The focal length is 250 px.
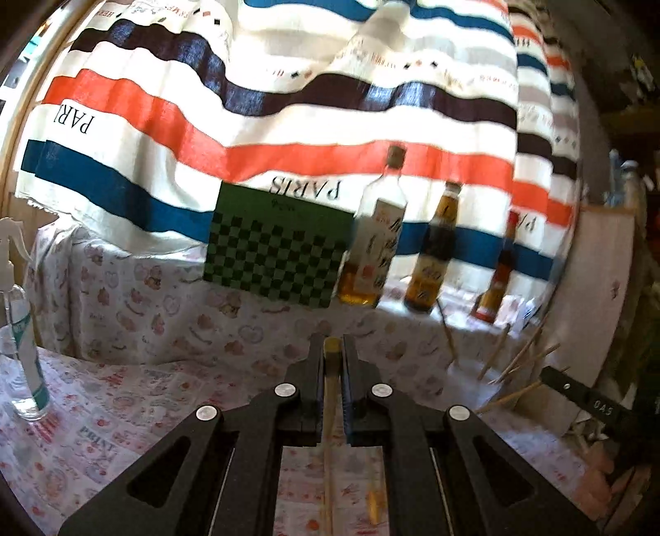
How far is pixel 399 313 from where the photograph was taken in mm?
390

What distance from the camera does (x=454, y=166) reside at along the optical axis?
0.396m

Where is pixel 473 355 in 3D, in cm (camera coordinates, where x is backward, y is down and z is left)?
(-41.7, 15.6, -28.1)

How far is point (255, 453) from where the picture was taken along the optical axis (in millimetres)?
49

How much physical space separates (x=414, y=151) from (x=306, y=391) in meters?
0.412

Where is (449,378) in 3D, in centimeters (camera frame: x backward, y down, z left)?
(-33.7, 15.9, -18.6)

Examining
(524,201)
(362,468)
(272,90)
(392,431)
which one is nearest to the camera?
(392,431)

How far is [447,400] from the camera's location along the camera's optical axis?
331 mm

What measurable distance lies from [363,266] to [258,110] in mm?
317

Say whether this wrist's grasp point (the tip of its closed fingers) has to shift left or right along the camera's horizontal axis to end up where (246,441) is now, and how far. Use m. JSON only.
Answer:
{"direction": "left", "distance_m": 0.021}

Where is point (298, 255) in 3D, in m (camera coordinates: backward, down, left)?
(-0.311, -0.025, 0.037)

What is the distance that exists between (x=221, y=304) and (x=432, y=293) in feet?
1.123

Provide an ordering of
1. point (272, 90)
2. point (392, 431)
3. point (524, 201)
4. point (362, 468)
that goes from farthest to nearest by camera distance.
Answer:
point (524, 201), point (272, 90), point (362, 468), point (392, 431)

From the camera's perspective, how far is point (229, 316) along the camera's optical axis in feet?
1.090

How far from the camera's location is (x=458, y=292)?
1.778 feet

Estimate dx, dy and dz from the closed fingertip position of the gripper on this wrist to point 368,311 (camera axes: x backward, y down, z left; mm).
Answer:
(-239, 19, -59)

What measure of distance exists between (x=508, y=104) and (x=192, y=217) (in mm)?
602

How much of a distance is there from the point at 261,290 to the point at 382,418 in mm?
271

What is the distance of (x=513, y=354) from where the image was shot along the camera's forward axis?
43.0cm

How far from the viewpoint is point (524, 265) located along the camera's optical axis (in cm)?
42.8

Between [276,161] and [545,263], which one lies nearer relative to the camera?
[276,161]

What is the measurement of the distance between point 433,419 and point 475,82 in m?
0.561

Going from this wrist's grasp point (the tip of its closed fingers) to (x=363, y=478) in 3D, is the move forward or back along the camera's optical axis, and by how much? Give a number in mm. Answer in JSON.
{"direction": "forward", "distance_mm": 83}

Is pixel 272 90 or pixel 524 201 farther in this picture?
pixel 524 201

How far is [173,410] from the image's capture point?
0.756ft

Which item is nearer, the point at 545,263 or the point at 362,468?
the point at 362,468

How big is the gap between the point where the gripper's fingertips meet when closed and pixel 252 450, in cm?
8.3
